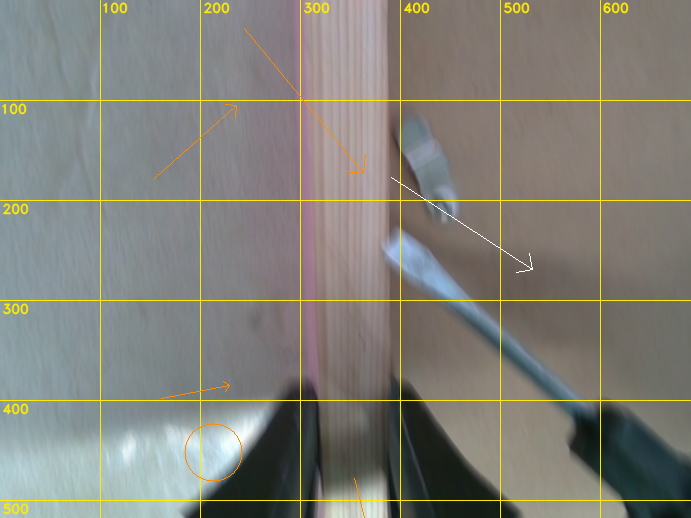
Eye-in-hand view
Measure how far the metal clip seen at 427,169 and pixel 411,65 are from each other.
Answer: approximately 0.022 metres
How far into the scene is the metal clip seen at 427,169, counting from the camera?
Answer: approximately 0.091 metres
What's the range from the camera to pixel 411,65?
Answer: approximately 0.087 metres
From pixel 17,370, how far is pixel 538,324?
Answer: approximately 0.120 metres
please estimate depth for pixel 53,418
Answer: approximately 0.094 metres
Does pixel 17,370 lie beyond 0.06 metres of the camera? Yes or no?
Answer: yes
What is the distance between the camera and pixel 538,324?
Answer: approximately 0.104 metres
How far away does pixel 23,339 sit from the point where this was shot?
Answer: approximately 0.089 metres
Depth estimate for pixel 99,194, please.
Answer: approximately 0.087 metres
